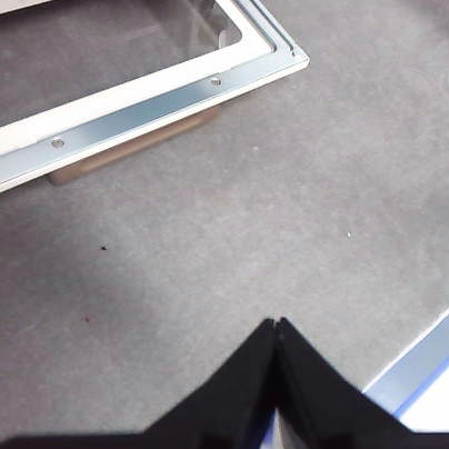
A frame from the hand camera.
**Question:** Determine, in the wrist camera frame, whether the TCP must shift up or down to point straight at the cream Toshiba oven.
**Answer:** Up

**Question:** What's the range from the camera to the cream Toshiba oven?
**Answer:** Approximately 39.6 cm

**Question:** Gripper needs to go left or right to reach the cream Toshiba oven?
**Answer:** Left

